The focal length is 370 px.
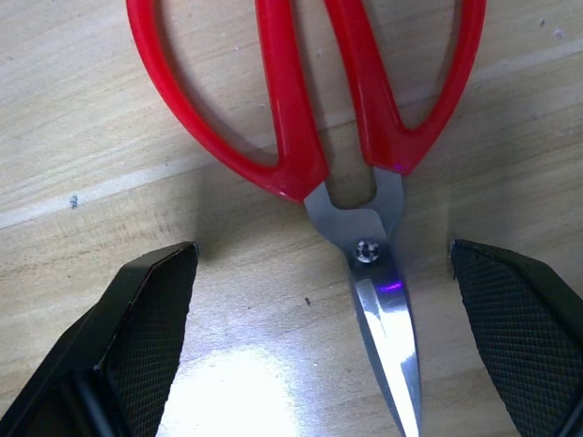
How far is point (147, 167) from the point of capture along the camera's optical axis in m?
0.105

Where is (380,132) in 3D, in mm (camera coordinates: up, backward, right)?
(22, -94, 23)

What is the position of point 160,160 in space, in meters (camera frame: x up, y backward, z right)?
(0.017, -0.105, -0.037)

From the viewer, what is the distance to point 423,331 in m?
0.103

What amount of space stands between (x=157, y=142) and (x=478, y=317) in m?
0.095

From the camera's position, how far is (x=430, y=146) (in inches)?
3.76

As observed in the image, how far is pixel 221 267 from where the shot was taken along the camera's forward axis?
0.350ft

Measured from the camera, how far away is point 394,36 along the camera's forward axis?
98 mm

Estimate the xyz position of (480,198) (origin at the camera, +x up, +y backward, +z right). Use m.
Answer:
(0.005, -0.100, 0.052)

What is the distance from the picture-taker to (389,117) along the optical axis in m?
0.094

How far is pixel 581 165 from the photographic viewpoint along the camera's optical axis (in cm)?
9.9

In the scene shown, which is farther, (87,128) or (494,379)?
(87,128)

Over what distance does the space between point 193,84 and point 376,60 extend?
49 millimetres

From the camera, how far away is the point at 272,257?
0.105 metres

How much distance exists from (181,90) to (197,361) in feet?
0.256

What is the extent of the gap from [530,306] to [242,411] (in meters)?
0.085

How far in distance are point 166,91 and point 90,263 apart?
0.184 feet

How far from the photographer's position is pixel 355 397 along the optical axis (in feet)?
0.354

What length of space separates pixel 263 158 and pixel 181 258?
0.115 feet

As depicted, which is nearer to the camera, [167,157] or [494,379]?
[494,379]

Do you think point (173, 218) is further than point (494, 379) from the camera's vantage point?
Yes
